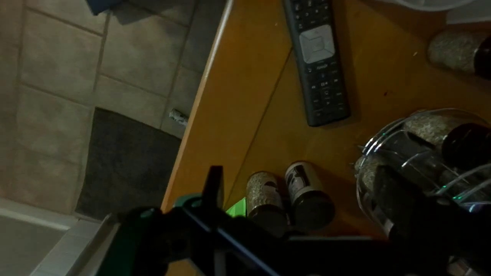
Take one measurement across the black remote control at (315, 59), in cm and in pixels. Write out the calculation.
Real size ≈ 4.6 cm
Endpoints: (297, 63), (339, 56)
Size in the image = sqrt((339 - 297)^2 + (63 - 56)^2) = 43 px
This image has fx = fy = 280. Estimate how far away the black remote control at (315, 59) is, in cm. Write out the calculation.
Distance from the camera = focal length * real size / size in the image = 280 * 4.6 / 43 = 30.0 cm
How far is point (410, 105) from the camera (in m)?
0.362
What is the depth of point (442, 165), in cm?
31.3
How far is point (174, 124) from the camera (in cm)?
126.9
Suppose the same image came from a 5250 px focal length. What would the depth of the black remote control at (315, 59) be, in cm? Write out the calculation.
Distance from the camera = focal length * real size / size in the image = 5250 * 4.6 / 43 = 561.6 cm
